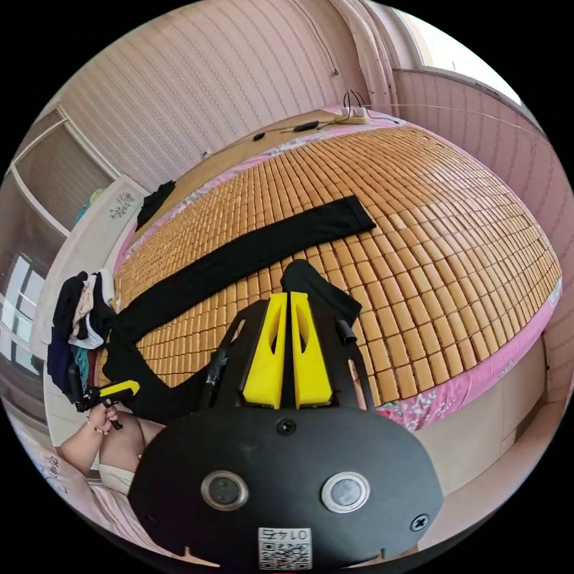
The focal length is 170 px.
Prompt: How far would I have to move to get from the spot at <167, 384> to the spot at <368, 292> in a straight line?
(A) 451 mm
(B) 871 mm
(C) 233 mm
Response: (A) 451 mm

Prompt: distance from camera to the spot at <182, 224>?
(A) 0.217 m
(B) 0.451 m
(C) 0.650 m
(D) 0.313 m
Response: (C) 0.650 m

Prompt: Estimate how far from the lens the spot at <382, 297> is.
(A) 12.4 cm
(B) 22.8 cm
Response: (B) 22.8 cm

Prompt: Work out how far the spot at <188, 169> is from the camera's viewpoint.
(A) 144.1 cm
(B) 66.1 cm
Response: (A) 144.1 cm

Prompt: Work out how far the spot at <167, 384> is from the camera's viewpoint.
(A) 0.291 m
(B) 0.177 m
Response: (A) 0.291 m

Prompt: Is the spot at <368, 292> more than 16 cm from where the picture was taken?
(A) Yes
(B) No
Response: (A) Yes

